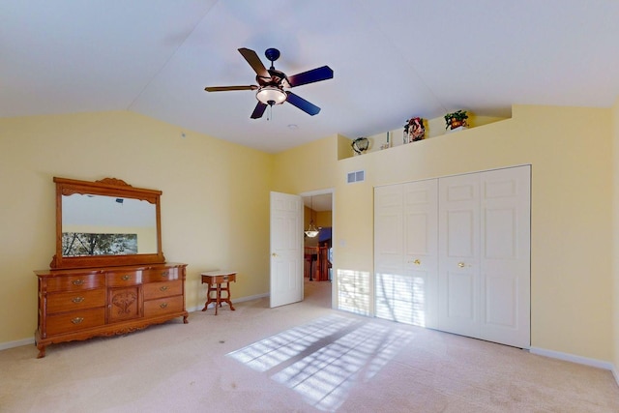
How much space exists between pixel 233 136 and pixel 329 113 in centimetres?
196

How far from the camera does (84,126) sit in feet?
12.8

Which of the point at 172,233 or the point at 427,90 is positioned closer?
the point at 427,90

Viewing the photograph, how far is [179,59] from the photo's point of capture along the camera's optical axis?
3020mm

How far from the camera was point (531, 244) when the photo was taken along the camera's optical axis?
3188 millimetres

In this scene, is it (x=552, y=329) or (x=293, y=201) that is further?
(x=293, y=201)

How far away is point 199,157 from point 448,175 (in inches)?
159

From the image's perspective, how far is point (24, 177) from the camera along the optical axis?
11.3ft

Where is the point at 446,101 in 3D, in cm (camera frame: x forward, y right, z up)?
(373, 177, 136)

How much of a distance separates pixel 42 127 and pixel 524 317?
6.13m

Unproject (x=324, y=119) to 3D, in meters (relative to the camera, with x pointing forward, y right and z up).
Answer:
(4.51, 0.23, 1.36)

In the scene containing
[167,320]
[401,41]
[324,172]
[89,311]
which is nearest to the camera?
[401,41]

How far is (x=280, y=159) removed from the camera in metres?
6.17

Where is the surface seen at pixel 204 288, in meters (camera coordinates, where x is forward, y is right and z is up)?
(5.01, -1.82, -1.43)

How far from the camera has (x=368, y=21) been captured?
2.51 meters

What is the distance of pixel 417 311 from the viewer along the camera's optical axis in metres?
4.05

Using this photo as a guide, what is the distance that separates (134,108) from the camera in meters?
4.20

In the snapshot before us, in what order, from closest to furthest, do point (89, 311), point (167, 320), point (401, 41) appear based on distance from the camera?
point (401, 41) → point (89, 311) → point (167, 320)

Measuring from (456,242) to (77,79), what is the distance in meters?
4.68

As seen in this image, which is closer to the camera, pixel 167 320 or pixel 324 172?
pixel 167 320

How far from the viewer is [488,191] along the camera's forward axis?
11.5 feet

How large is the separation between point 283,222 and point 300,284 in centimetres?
128

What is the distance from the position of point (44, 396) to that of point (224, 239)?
10.7ft
